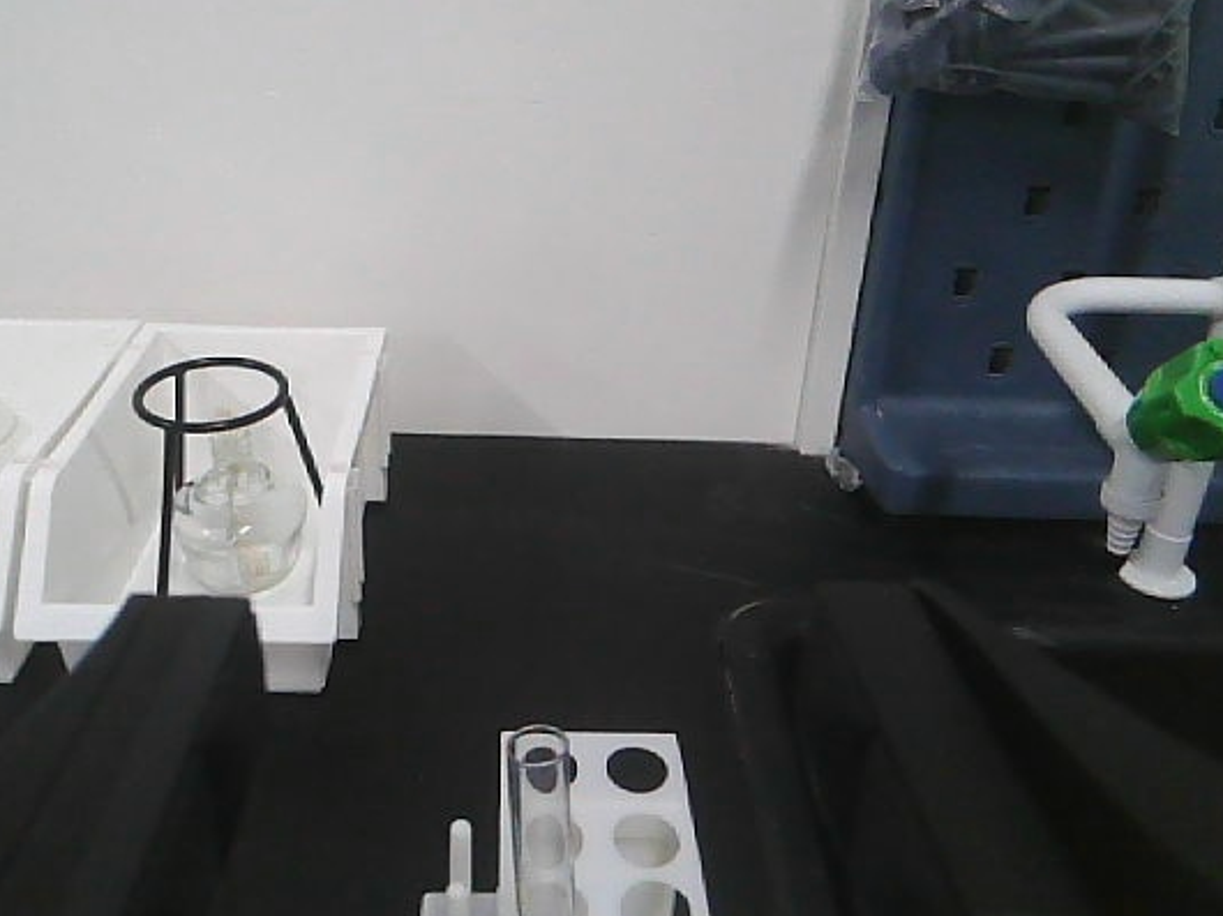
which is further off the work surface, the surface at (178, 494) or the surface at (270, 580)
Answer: surface at (178, 494)
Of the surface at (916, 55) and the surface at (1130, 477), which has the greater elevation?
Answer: surface at (916, 55)
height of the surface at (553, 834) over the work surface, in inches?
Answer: 3.7
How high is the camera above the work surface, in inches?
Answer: 16.7
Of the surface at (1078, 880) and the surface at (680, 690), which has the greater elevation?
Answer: surface at (1078, 880)
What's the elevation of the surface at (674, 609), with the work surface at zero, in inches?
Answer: 0.0
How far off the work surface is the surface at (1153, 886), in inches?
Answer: 14.4
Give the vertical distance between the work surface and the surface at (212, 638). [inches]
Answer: 14.1
